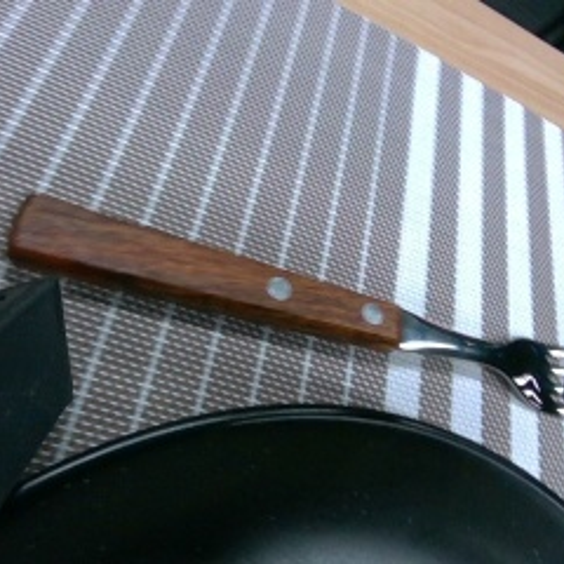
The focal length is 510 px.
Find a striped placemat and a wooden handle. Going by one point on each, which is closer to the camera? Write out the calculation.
Striped placemat: pixel (247, 123), depth ≈ 15.7 cm
Wooden handle: pixel (74, 243), depth ≈ 11.4 cm
Comparison: 11.4 < 15.7
Closer: wooden handle
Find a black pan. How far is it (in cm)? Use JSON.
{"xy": [269, 485], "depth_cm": 8.5}
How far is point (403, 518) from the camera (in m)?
0.109
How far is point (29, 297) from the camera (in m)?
0.076
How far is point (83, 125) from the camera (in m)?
0.135
